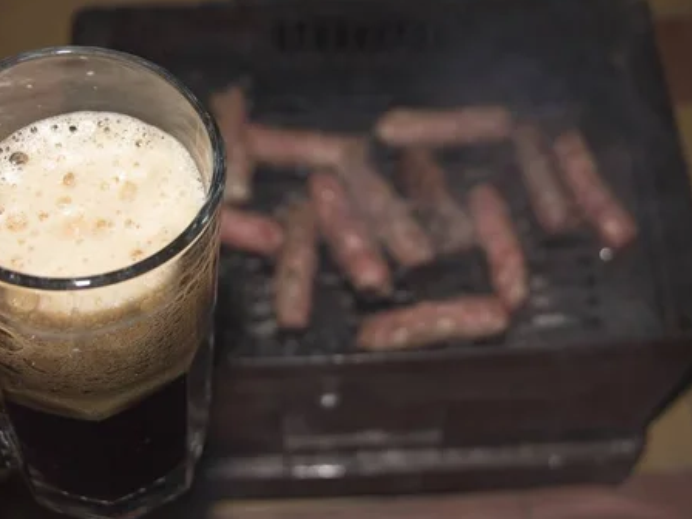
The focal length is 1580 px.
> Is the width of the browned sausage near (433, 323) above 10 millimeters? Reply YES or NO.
YES
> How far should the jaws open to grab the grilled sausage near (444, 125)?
21 millimeters
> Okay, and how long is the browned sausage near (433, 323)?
80 millimeters
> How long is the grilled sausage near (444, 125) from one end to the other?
79 millimeters
